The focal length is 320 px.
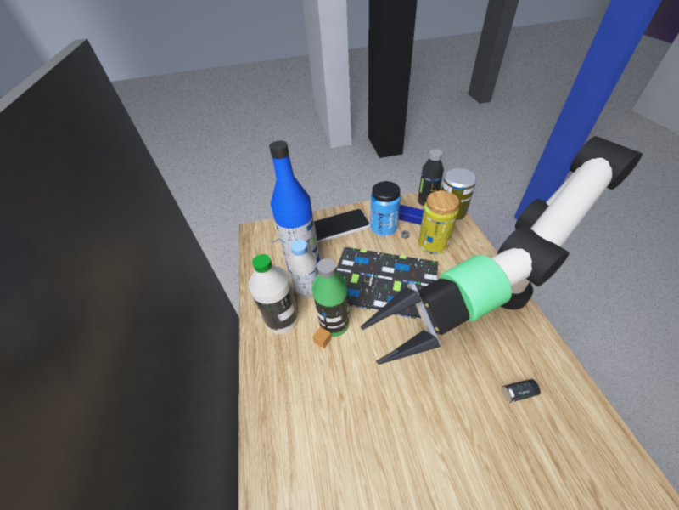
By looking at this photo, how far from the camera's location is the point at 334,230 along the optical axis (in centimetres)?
80.9

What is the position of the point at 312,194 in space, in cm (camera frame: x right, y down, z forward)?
(-19.0, -43.0, 228.9)

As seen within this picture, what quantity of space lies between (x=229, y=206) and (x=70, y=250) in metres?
1.92

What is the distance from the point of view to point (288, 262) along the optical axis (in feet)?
2.05

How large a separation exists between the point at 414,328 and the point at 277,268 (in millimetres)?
286

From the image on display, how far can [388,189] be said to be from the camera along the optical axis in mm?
726

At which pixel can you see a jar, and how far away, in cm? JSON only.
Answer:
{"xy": [438, 222], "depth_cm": 66.8}

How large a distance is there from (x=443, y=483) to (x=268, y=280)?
393 millimetres

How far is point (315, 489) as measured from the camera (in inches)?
18.19

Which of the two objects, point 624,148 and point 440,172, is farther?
point 440,172

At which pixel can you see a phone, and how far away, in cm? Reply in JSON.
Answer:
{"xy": [340, 224], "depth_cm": 82.2}

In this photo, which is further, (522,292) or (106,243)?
(522,292)

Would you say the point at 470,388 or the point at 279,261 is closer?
the point at 470,388

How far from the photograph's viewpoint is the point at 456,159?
2.48m

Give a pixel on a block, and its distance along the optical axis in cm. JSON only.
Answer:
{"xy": [322, 337], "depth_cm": 59.5}

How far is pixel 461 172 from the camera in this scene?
0.77 meters

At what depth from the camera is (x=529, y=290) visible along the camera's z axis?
0.62m

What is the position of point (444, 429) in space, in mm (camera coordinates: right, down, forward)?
(163, 272, 503)

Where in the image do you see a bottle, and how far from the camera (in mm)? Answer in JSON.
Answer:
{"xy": [430, 176], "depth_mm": 792}

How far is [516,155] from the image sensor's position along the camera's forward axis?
2458mm

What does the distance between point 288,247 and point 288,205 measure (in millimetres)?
109
